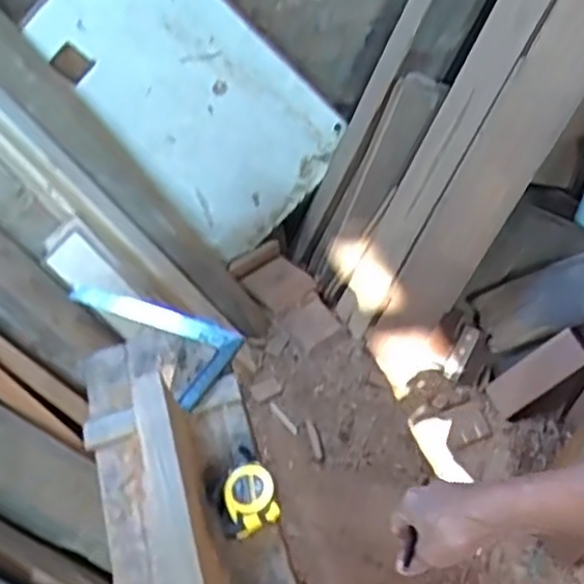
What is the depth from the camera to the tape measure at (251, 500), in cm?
85.7
